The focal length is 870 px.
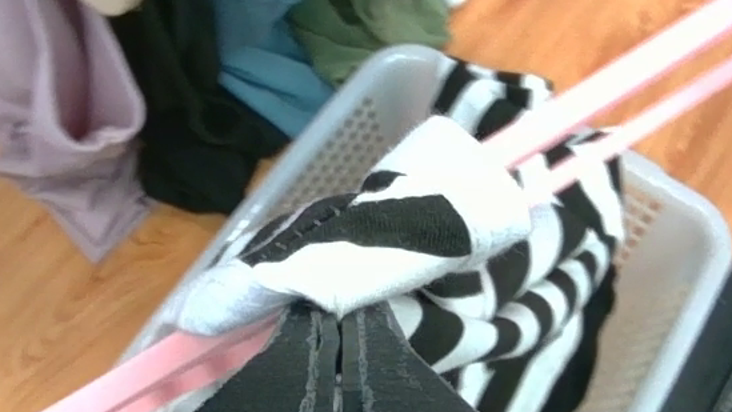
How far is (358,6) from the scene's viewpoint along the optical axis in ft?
1.935

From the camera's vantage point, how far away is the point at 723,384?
1.992 feet

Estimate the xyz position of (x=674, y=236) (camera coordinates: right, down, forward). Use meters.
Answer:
(0.196, 0.019, 0.558)

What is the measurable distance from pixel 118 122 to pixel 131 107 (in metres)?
0.016

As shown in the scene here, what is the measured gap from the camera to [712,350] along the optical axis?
618 millimetres

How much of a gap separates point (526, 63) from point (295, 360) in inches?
25.27

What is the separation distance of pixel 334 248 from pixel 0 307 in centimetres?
55.8

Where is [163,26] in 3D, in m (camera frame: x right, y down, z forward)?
(-0.099, -0.088, 0.418)

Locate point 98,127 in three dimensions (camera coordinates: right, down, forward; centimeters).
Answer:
(-13.5, -4.0, 43.0)

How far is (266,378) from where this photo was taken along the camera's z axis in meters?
0.097

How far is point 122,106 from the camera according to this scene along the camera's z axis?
41.3 centimetres

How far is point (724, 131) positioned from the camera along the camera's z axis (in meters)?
0.689

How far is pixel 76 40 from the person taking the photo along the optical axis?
39.3cm

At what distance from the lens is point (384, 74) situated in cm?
59.0

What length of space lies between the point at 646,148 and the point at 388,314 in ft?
1.961

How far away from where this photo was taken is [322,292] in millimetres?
130
